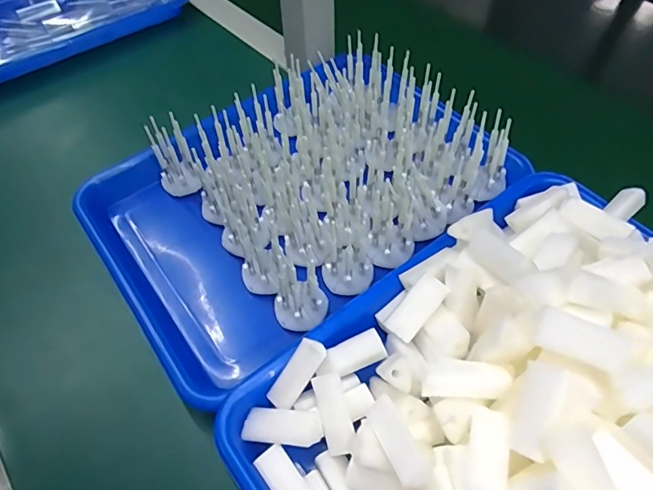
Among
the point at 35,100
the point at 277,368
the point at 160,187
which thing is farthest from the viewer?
the point at 35,100

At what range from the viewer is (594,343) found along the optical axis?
240mm

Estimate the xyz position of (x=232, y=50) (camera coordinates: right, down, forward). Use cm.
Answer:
(-12.5, -25.7, 61.6)

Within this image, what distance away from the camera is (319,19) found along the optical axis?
1.571ft

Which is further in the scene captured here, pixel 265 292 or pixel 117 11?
pixel 117 11

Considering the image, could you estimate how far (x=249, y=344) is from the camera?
0.34 metres

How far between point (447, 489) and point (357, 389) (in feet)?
0.27

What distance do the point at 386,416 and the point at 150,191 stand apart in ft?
0.97

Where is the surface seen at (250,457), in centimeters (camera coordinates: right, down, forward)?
(-4.5, 12.5, 27.6)

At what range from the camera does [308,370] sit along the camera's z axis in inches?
11.41

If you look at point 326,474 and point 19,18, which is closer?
point 326,474

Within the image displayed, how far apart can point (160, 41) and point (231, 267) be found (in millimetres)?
389

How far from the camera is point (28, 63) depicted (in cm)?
53.9

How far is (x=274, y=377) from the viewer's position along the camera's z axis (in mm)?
299

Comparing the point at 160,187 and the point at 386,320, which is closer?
the point at 386,320

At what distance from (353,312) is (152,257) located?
0.18m

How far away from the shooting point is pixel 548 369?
0.790 feet

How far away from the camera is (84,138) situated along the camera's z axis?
0.54 metres

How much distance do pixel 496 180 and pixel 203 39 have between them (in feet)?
1.42

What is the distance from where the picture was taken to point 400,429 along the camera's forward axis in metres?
0.25

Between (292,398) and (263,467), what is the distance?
41 mm

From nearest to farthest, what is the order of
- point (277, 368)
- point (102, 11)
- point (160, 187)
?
1. point (277, 368)
2. point (160, 187)
3. point (102, 11)

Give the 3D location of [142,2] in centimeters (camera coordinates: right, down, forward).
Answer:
(-25.0, -32.9, 62.7)
